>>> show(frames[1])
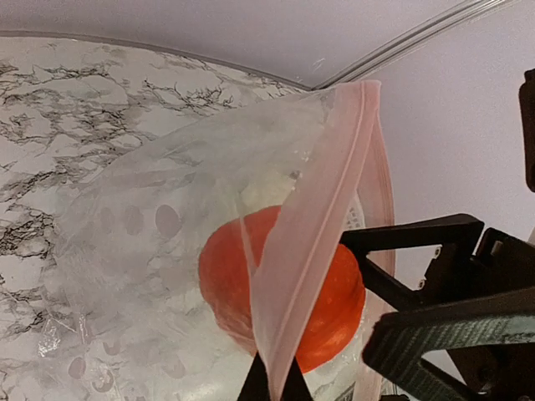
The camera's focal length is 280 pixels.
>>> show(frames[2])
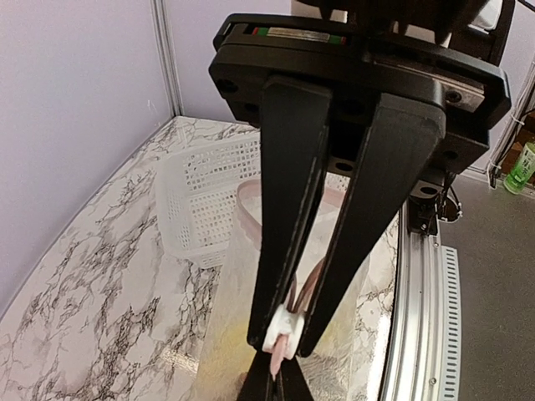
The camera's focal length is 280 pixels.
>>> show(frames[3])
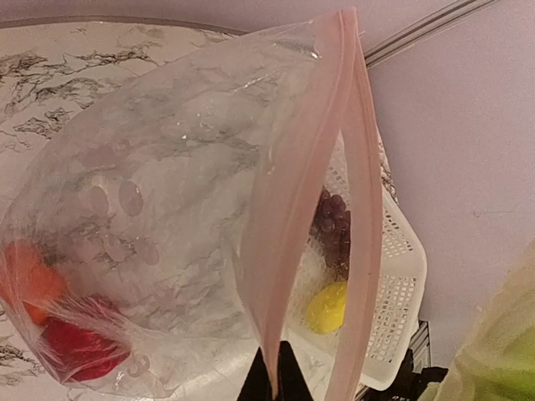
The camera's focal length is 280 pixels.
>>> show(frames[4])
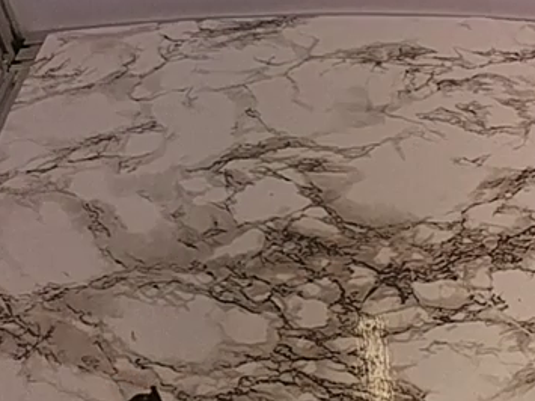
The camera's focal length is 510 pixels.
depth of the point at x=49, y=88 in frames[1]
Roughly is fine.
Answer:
28 cm.
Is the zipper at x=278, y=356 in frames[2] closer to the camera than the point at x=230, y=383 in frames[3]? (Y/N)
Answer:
Y.
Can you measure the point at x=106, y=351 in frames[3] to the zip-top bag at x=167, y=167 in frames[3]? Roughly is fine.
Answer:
22 cm.
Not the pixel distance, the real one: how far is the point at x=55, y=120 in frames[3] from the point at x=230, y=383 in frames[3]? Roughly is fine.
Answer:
39 cm.
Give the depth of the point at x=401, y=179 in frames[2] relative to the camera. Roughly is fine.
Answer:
6 cm.
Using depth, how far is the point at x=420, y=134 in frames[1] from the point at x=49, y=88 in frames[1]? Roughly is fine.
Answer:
70 cm.
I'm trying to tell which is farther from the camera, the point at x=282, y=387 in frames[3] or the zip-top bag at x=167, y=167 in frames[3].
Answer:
The zip-top bag at x=167, y=167 in frames[3].
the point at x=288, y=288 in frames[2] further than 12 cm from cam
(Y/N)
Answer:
N.
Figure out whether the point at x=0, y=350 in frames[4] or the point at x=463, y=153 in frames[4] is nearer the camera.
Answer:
The point at x=0, y=350 in frames[4].
